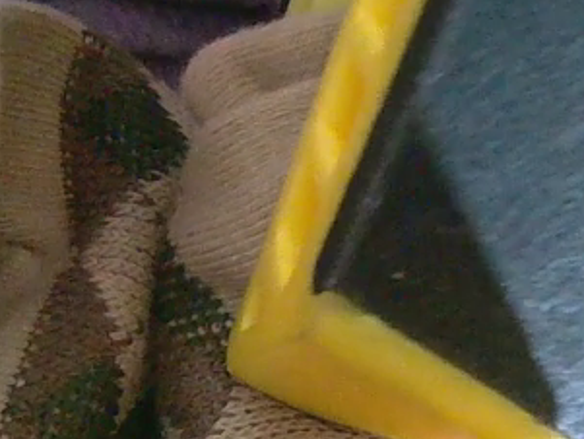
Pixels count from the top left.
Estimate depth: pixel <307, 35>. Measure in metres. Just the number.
0.085
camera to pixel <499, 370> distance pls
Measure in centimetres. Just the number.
6.1
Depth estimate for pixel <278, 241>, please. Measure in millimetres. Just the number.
67
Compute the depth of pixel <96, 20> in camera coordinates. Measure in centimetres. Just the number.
11.2
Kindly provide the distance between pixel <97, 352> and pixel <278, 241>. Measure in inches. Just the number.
1.3
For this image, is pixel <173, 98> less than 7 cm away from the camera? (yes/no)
no
